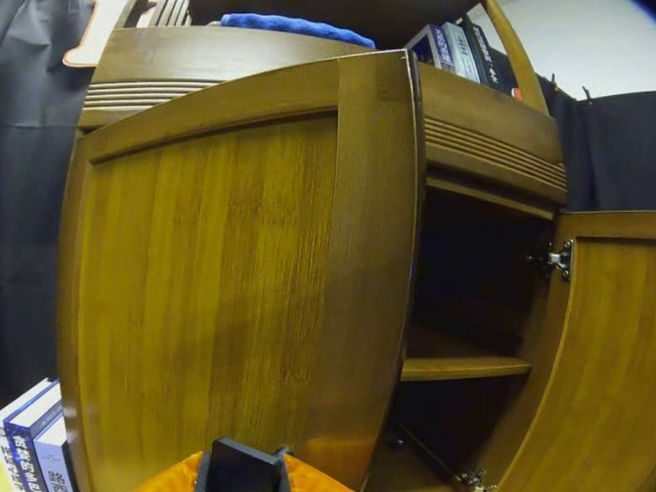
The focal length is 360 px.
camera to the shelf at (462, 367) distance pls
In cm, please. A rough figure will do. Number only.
37
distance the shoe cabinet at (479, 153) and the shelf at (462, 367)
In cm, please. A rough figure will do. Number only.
26
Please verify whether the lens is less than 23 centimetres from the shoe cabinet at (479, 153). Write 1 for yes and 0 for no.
0
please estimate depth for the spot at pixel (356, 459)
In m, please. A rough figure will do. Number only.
0.13
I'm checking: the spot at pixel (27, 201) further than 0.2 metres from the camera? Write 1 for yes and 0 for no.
1
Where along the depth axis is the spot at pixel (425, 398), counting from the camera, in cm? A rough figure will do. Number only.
61
